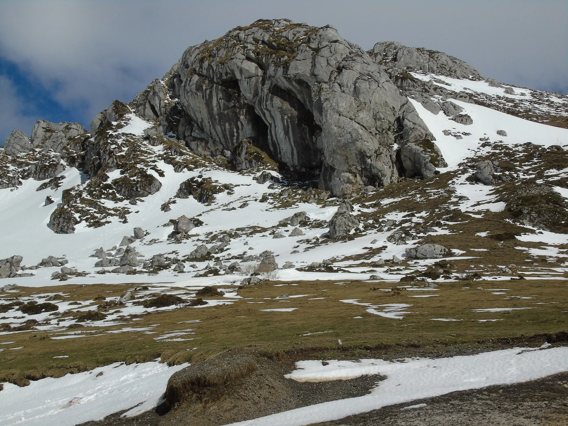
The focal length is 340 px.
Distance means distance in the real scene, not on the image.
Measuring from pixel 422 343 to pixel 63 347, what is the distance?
27.1 meters

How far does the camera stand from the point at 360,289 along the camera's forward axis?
53.5 m

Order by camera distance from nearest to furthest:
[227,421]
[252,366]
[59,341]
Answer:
[227,421]
[252,366]
[59,341]

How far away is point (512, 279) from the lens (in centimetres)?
5231

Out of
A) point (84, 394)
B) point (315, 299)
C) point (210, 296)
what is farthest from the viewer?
point (210, 296)

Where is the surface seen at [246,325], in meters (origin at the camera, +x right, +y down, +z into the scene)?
(-3.43, 10.25, 31.39)

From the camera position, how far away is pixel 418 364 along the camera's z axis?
51.3 ft

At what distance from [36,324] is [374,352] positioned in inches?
1766

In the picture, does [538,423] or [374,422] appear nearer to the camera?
[538,423]

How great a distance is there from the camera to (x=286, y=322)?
1236 inches

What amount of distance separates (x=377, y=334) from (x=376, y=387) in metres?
8.40

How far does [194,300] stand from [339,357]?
38806 mm

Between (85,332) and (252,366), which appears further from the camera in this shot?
(85,332)

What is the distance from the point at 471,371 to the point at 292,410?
24.3 feet

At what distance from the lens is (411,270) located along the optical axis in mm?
67062

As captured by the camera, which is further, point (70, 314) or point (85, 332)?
point (70, 314)

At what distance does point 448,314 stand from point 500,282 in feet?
96.4

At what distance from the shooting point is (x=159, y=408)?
48.5 ft

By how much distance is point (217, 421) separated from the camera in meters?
12.6

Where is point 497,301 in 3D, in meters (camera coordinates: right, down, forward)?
(22.11, 9.11, 35.53)

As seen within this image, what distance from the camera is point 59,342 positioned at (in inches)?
1196

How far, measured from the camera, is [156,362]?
2047 centimetres

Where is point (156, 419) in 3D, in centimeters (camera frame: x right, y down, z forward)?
(-523, 842, 1403)
